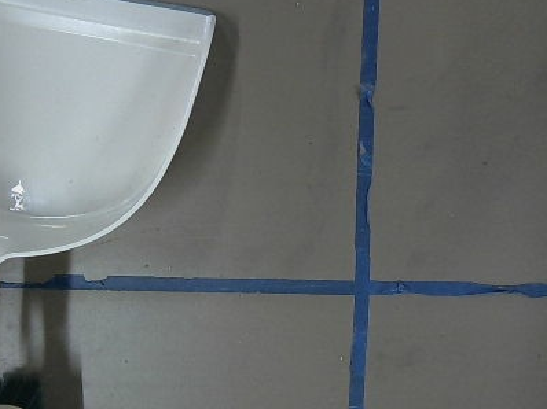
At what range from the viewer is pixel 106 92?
0.420m

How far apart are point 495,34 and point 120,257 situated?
285 mm

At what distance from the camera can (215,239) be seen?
0.432 metres

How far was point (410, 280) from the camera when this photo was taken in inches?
17.16

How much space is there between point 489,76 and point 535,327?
17.0 cm

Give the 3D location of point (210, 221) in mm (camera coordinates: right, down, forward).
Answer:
(-42, 12, 431)

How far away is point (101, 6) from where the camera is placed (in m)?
0.413

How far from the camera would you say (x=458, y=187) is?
431 millimetres

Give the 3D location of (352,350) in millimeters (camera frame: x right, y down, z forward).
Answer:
(54, 101, 439)

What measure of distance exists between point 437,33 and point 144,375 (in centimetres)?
30.1

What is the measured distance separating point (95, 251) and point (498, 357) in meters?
0.284

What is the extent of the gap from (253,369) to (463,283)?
0.154m

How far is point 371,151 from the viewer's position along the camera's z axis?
42.8 centimetres

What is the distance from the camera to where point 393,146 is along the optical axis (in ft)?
1.403

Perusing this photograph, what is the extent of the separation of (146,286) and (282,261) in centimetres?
9.5

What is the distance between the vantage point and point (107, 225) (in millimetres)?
375

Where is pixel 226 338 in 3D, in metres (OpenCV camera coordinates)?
(-0.033, 0.093, 0.437)

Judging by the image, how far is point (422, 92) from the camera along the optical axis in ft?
1.395
